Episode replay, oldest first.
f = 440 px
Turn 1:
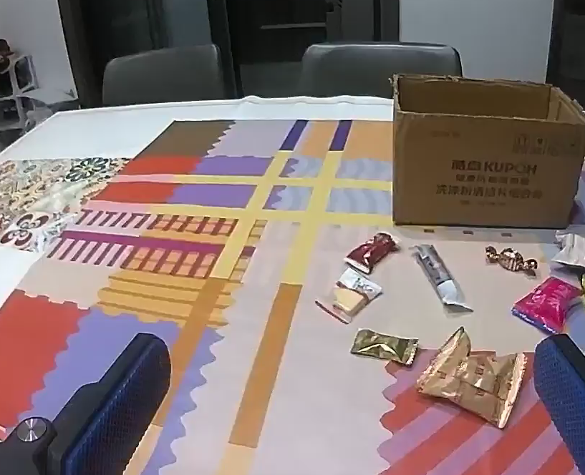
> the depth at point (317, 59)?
951 mm.
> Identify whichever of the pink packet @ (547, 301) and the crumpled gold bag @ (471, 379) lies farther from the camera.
The pink packet.
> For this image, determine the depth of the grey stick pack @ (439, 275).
442 mm.
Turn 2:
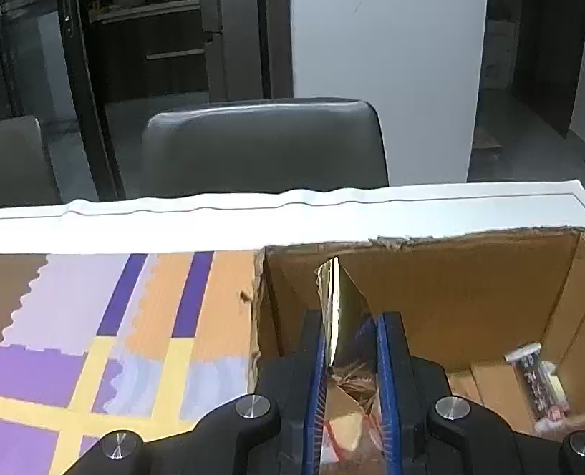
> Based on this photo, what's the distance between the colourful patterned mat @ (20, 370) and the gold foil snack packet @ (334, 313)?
417 mm.
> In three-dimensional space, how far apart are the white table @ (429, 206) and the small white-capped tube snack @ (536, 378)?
318 mm.
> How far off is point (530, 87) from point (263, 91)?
2497 mm.
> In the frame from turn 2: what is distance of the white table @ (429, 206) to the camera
578 mm.
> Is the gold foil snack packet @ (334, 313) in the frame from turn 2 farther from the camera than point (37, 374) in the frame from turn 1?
No.
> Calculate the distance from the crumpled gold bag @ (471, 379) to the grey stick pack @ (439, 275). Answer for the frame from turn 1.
144 mm.
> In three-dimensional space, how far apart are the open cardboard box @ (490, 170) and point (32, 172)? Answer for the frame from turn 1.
875 mm.
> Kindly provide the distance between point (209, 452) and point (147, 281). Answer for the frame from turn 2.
453 mm.
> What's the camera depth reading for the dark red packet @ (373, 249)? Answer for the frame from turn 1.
489 mm.
